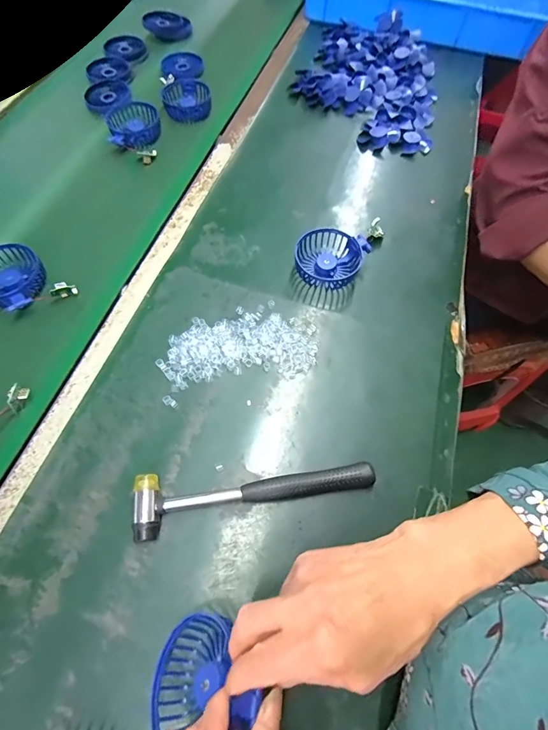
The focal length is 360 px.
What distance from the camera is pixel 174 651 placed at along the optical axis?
308mm

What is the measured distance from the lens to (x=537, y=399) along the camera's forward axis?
1.000 m

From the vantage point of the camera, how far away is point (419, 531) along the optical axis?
0.251m

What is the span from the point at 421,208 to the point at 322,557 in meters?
0.538

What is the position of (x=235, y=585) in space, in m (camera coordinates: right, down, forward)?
(-0.036, 0.206, 0.334)

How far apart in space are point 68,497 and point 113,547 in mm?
68

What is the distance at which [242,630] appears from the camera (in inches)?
8.96

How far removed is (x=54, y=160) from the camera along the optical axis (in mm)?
572

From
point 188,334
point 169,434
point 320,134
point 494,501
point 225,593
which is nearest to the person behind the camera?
point 494,501

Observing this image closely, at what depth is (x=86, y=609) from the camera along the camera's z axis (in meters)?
0.320

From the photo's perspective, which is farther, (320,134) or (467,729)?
(320,134)

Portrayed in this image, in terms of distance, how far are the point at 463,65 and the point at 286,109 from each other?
1.362ft

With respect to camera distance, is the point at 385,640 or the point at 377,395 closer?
the point at 385,640

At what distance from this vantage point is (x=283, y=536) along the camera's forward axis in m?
0.353

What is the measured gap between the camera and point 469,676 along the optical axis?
0.222m

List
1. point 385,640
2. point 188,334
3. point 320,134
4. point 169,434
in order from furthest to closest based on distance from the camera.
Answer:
point 320,134
point 188,334
point 169,434
point 385,640

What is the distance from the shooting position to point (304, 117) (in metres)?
0.669

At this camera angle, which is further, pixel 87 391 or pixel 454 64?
pixel 454 64

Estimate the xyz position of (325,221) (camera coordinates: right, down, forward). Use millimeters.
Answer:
(78, -218, 547)

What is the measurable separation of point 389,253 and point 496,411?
72.0 centimetres

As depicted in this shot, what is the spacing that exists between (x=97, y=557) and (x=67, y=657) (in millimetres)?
74

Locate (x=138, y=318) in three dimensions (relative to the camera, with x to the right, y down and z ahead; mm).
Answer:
(-172, -59, 456)

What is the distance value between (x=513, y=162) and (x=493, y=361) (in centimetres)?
37.3
